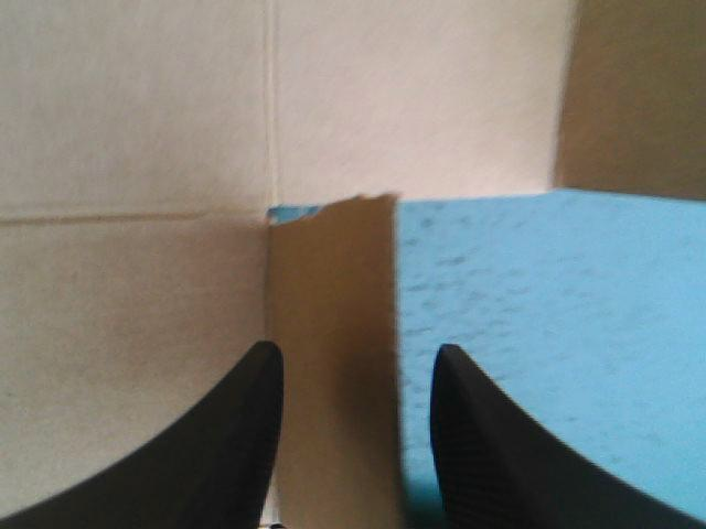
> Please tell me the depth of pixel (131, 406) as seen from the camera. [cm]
It's about 17.0 cm away.
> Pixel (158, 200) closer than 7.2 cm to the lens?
no
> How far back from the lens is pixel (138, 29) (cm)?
Its depth is about 14.5 cm.
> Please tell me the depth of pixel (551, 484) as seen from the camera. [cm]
That's 7.0 cm.
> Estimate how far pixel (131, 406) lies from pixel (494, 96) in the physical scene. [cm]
That's roughly 15.3 cm.
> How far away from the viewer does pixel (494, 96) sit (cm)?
Pixel (494, 96) sits about 18.2 cm away.
